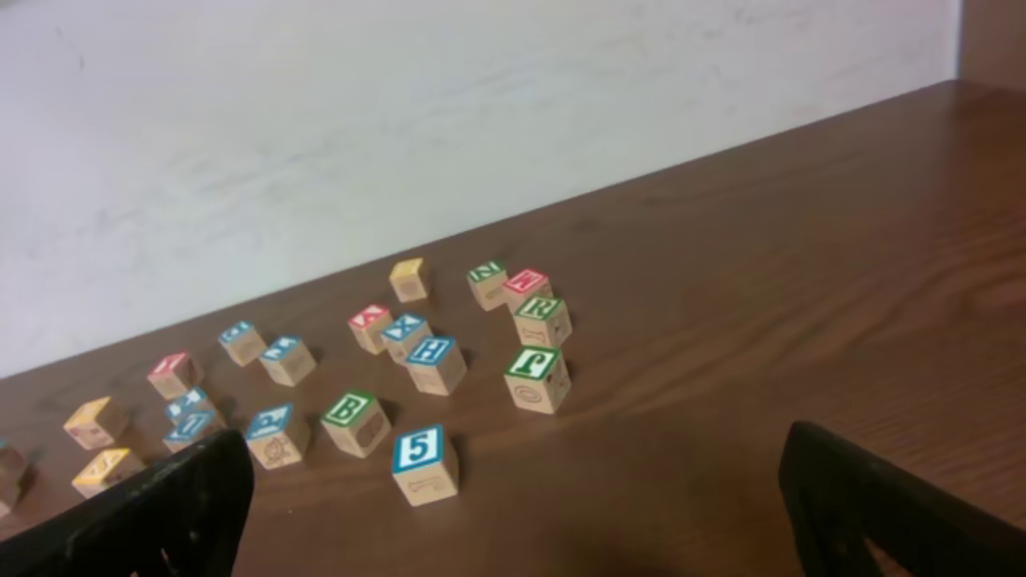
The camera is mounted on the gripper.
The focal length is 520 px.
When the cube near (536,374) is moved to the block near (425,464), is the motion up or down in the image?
down
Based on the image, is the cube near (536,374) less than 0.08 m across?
yes
